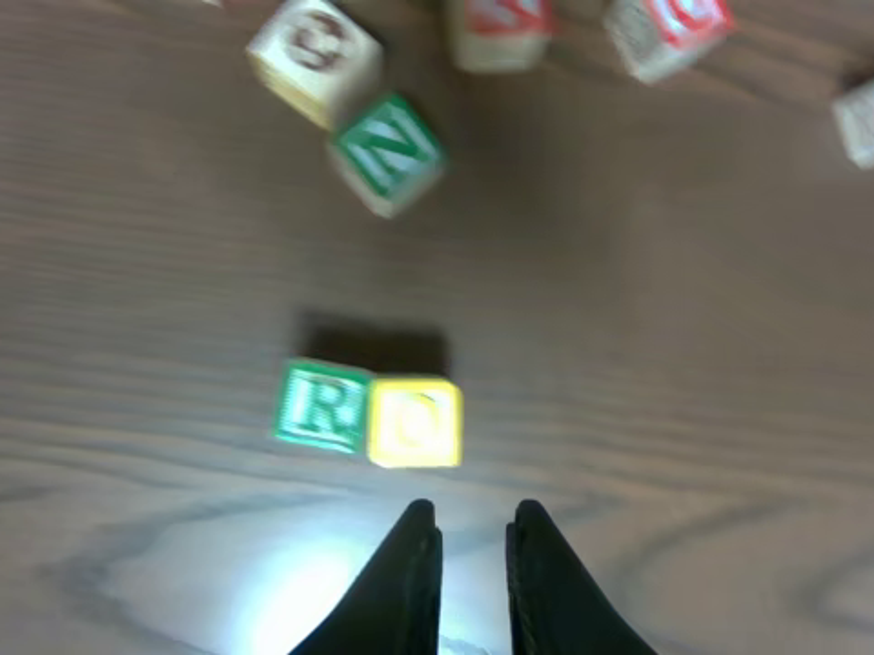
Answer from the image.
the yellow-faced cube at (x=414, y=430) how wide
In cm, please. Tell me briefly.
The yellow-faced cube at (x=414, y=430) has a width of 3.1 cm.
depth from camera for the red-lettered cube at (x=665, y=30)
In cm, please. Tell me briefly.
The distance from the camera to the red-lettered cube at (x=665, y=30) is 22.6 cm.
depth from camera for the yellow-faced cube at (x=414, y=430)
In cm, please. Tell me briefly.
The estimated depth of the yellow-faced cube at (x=414, y=430) from the camera is 20.9 cm.
